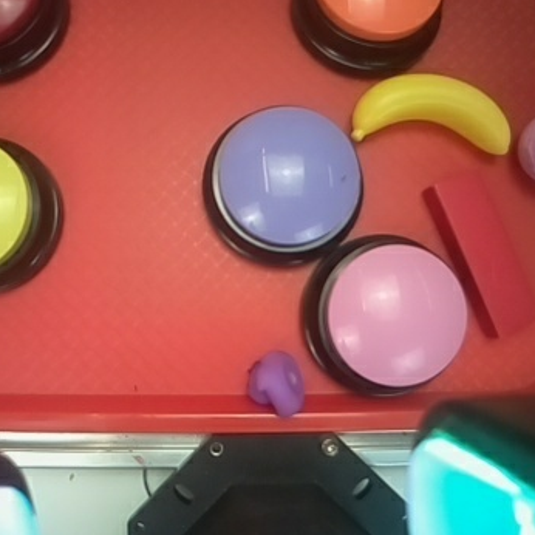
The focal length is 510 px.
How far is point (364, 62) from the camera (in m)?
0.28
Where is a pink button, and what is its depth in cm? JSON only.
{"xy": [395, 316], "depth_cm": 25.3}
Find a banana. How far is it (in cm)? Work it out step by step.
Position in the image: (433, 107)
Edges: (356, 103), (507, 119)
Apparent size = sqrt((507 - 356)**2 + (119 - 103)**2) = 152 px
True size ~ 8.4 cm
Distance = focal length * true size / apparent size = 510 * 8.4 / 152 = 28.2 cm
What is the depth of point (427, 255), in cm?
25.5
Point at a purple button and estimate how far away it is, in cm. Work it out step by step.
Position in the image: (285, 178)
Edges: (209, 183), (362, 183)
Apparent size = 362 - 209 = 153 px
True size ~ 7.8 cm
Distance = focal length * true size / apparent size = 510 * 7.8 / 153 = 26.0 cm
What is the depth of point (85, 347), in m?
0.28
